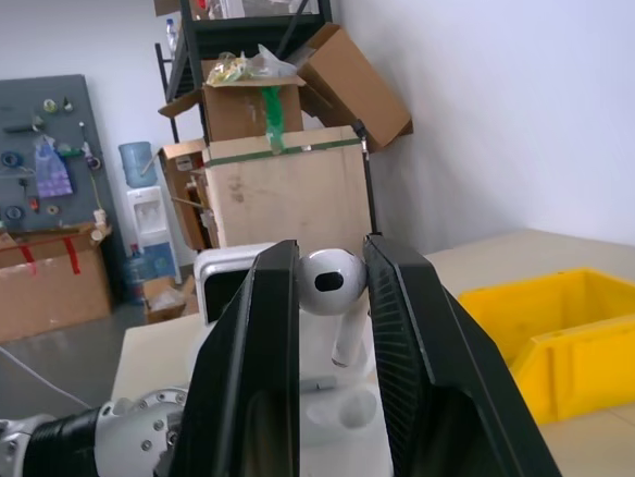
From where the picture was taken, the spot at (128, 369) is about 603 millimetres away.
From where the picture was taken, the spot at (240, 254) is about 197 millimetres away.
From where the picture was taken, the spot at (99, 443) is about 244 millimetres away.
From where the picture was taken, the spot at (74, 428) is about 253 millimetres away.
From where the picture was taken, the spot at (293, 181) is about 1117 millimetres away.
